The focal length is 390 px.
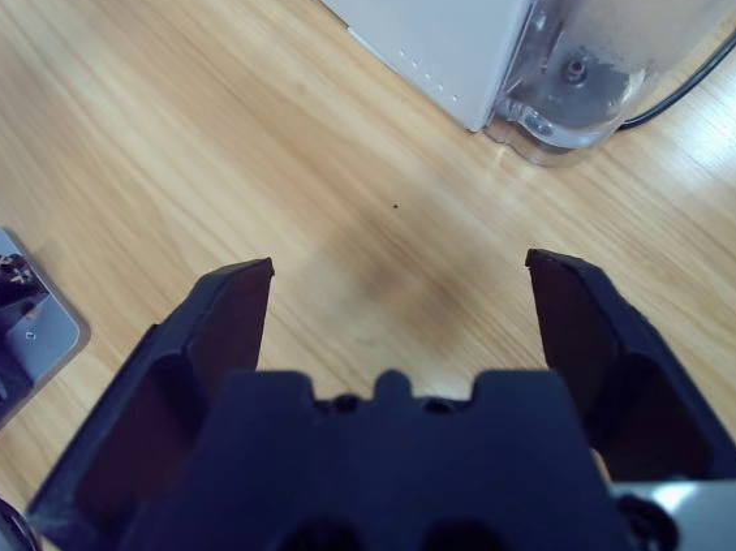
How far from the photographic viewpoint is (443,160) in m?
0.263

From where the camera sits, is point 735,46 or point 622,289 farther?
point 735,46

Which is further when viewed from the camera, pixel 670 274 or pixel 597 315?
pixel 670 274

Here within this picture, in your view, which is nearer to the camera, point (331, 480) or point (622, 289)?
point (331, 480)

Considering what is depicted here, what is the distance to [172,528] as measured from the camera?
43mm

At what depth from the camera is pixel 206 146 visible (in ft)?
0.912

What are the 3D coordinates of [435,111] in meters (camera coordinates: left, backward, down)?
(-0.048, -0.271, -0.115)

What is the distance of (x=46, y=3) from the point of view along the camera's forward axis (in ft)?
1.040

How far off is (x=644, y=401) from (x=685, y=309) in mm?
217

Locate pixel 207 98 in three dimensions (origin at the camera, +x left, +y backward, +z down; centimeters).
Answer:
(11.5, -28.6, -12.7)

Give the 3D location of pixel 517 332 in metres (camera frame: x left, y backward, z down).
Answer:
(-0.093, -0.235, 0.036)

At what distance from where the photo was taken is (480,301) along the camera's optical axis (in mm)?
241

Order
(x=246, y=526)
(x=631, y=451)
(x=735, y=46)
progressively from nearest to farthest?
(x=246, y=526) < (x=631, y=451) < (x=735, y=46)

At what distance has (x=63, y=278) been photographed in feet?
0.871

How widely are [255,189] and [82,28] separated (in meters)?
0.201

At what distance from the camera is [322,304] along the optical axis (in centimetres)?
24.9

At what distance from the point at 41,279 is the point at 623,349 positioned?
0.320 m

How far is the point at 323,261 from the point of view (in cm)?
25.5

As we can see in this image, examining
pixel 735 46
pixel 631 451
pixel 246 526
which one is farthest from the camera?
pixel 735 46

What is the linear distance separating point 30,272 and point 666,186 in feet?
1.360

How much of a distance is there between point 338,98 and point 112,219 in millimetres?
175

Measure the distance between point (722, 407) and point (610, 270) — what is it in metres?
0.103

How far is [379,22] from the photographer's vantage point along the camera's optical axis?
25.2 cm
